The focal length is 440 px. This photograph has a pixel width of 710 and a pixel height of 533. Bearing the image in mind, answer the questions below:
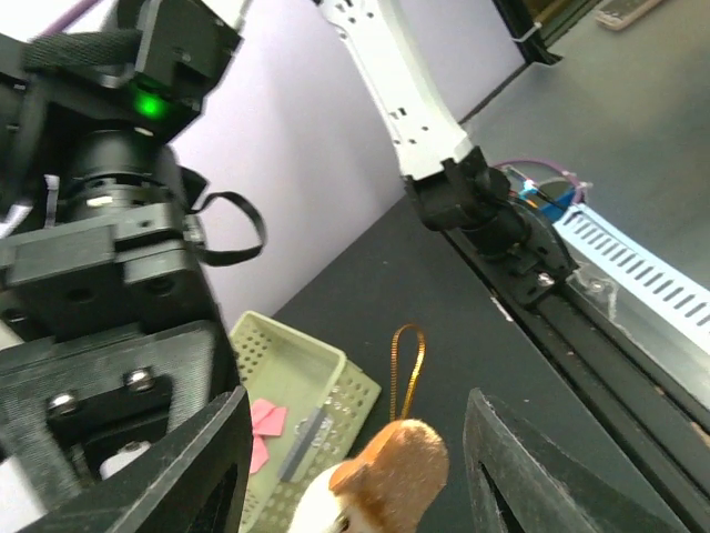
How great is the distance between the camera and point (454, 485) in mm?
401

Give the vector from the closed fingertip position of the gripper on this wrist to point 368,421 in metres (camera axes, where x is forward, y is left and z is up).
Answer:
(0.420, -0.013, -0.146)

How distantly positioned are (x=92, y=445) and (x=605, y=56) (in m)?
0.734

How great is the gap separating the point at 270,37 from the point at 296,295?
0.423 meters

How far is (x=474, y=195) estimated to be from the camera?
0.424 m

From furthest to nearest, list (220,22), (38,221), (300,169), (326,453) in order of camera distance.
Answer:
1. (300,169)
2. (326,453)
3. (220,22)
4. (38,221)

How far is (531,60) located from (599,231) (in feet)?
1.361

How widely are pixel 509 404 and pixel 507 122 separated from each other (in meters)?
0.451

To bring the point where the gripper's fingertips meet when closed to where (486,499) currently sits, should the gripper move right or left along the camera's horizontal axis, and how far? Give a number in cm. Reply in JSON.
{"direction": "right", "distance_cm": 2.4}

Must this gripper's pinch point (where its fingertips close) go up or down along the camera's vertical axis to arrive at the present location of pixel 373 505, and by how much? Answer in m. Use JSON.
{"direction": "down", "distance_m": 0.032}

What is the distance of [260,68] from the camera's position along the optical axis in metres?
0.652

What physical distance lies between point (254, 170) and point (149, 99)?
0.541 metres

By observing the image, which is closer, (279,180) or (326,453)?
(326,453)

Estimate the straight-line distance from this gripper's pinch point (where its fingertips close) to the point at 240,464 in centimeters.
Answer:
2.6

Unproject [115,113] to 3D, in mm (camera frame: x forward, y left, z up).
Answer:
(203, 113, 73)

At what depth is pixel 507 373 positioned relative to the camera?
1.416 feet

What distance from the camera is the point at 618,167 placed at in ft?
1.591

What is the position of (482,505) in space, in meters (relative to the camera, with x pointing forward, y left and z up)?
(0.083, -0.024, -0.045)

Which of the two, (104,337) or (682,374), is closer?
(104,337)

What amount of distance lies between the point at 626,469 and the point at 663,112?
393mm

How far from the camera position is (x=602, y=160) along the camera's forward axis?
50.6cm

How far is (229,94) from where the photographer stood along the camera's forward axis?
2.170ft

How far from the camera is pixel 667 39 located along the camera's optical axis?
54.8 centimetres

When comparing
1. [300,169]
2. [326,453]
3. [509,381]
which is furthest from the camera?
[300,169]

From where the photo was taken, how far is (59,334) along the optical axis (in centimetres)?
13.2

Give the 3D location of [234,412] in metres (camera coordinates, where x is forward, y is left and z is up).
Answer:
(0.084, 0.024, -0.028)

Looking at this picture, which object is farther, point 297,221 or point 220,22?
point 297,221
